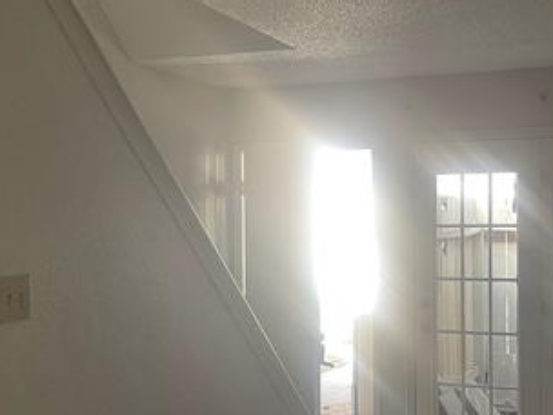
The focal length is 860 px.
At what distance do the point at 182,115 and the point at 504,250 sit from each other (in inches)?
78.4

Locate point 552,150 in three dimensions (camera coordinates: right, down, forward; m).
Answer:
(1.54, -0.32, 4.71)

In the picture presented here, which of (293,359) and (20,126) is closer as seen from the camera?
(20,126)

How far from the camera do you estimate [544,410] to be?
4736 millimetres

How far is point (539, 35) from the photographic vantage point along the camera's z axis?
3868mm

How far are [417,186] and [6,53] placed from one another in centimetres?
317

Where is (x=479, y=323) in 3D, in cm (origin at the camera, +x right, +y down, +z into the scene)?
(119, 68, 493)

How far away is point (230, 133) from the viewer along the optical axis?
5419 millimetres

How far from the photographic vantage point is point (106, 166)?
8.67 ft

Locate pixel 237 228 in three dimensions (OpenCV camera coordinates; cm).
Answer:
(-24, 13, 540)

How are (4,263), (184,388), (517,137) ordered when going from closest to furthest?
(4,263) < (184,388) < (517,137)

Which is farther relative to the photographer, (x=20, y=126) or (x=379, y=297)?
(x=379, y=297)

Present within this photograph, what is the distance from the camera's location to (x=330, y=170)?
6528mm

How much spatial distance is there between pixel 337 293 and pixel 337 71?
5589 millimetres

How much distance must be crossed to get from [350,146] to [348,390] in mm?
3333

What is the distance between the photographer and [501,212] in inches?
191

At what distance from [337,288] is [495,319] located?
5105 millimetres

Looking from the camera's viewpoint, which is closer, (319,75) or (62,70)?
(62,70)

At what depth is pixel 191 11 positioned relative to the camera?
4041 millimetres

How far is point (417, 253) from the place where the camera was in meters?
5.07

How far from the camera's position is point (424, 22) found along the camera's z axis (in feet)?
12.0

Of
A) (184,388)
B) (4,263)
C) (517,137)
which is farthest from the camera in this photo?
(517,137)

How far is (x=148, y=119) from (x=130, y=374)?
6.84ft
